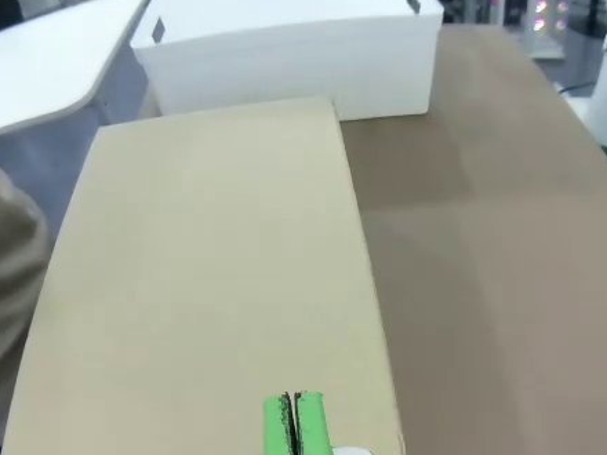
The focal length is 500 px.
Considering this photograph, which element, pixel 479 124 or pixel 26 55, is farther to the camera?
pixel 26 55

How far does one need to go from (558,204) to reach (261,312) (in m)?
0.370

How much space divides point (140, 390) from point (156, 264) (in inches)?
3.54

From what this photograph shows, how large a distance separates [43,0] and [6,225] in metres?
3.656

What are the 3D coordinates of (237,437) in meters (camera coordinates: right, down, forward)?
(-0.031, 0.102, 0.226)

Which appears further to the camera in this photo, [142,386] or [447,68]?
[447,68]

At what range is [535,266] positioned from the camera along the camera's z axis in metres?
0.432

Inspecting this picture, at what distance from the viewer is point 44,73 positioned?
0.916m

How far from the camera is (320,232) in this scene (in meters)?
0.317

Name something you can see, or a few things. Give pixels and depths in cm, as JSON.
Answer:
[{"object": "lid", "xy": [206, 312], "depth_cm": 28.0}]

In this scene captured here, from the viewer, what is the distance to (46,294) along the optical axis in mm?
299

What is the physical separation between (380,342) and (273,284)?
72 mm

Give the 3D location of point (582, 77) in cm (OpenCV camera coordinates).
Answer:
(146.2, -81.6, 226.9)

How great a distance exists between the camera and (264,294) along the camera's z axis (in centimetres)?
28.6

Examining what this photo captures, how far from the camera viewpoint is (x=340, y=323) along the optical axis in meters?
0.269

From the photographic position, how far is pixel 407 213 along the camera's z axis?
19.36 inches

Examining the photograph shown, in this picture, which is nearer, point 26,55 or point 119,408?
point 119,408

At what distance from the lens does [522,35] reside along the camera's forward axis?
2385 millimetres
